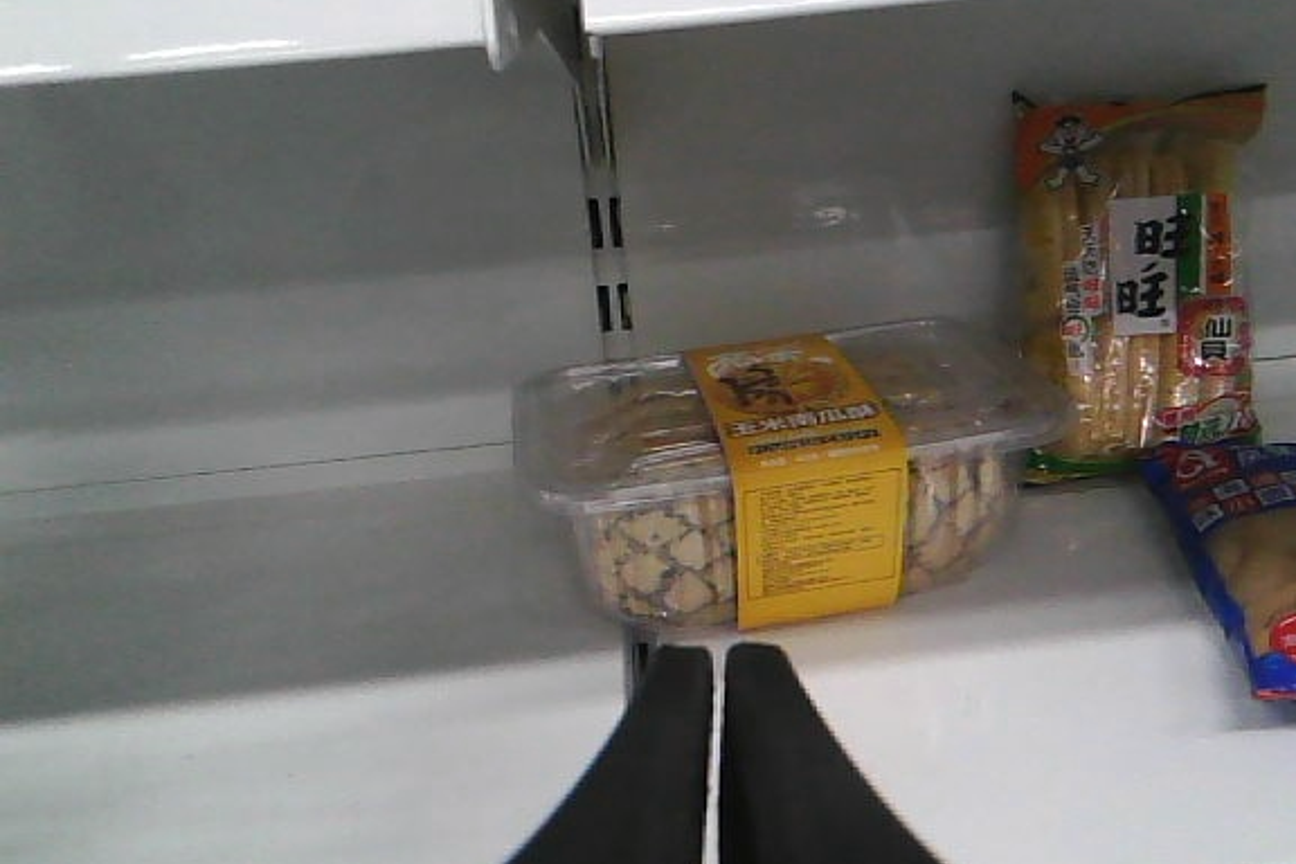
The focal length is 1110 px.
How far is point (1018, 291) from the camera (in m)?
0.623
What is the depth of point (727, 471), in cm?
45.4
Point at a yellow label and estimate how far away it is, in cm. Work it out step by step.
Location: (813, 444)
Opposite edges: (735, 488), (905, 455)
Size in pixels = sqrt((905 - 735)^2 + (488 - 455)^2) = 173 px
Actual size ≈ 7.2 cm
Distance from the camera = focal length * actual size / size in pixels = 1110 * 7.2 / 173 = 46.2 cm
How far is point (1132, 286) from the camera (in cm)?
58.3
